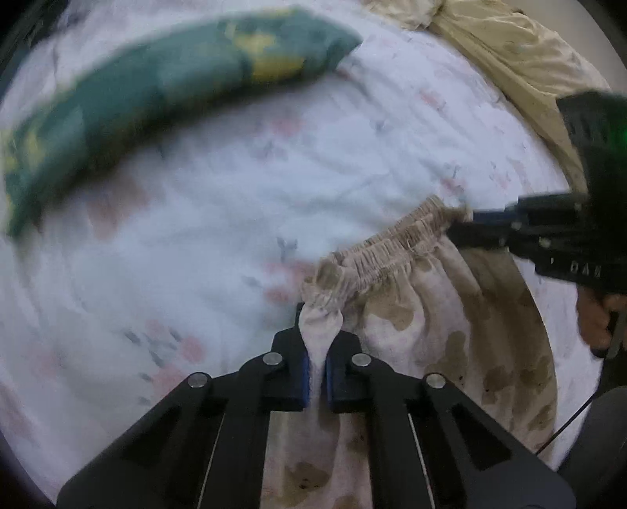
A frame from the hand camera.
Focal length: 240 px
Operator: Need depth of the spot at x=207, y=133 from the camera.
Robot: 12.8 cm
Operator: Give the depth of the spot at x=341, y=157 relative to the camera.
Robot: 14.7 cm
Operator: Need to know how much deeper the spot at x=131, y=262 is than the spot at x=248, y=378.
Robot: 3.1 cm
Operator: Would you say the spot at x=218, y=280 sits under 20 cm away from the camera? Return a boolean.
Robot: true
